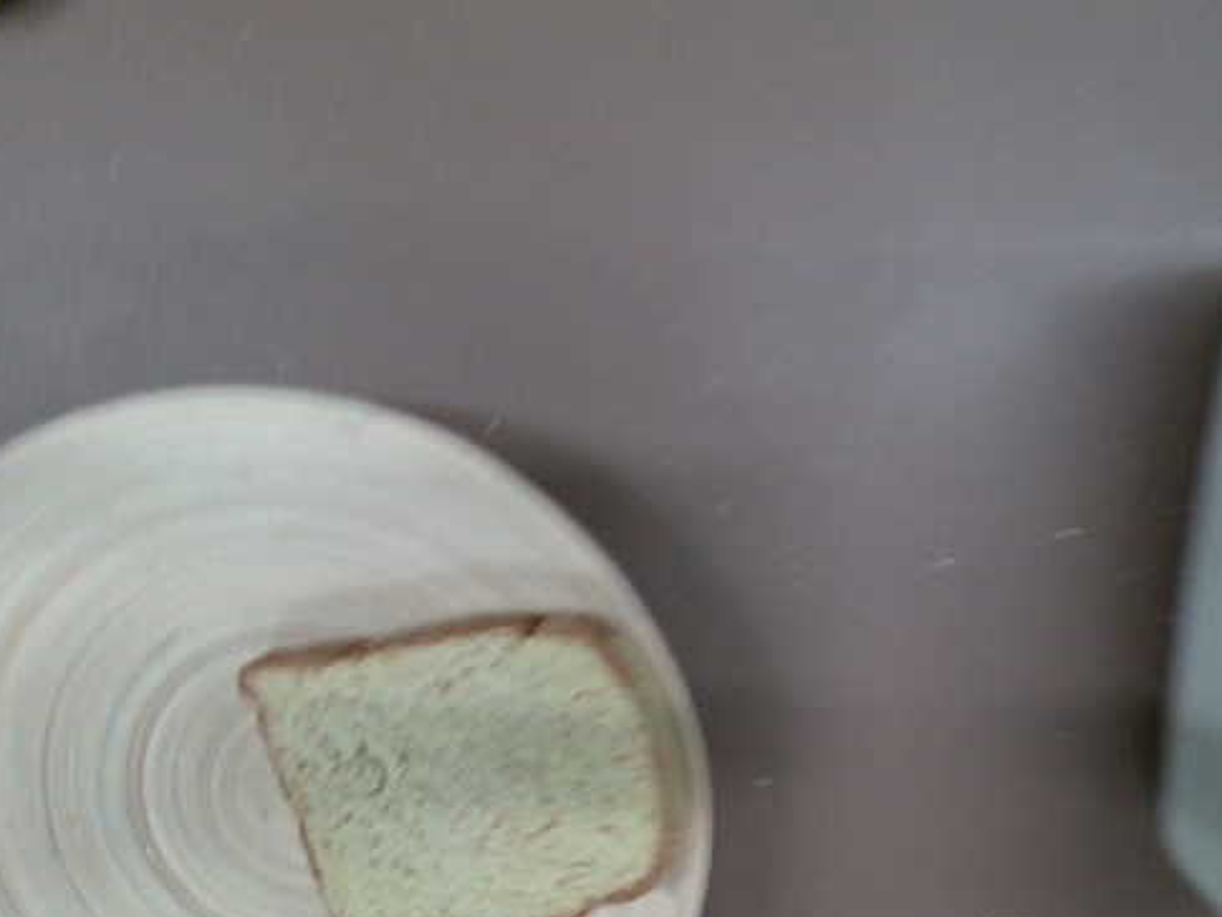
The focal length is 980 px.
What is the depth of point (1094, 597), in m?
0.369
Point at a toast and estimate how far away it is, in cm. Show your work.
Position in the image: (475, 776)
Opposite edges: (293, 810), (676, 742)
Size in the image = sqrt((676 - 293)^2 + (810 - 742)^2) = 389 px
Real size ≈ 14.0 cm
Depth = focal length * real size / size in the image = 980 * 14.0 / 389 = 35.3 cm
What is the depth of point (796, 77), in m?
0.332
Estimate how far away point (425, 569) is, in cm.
33.4
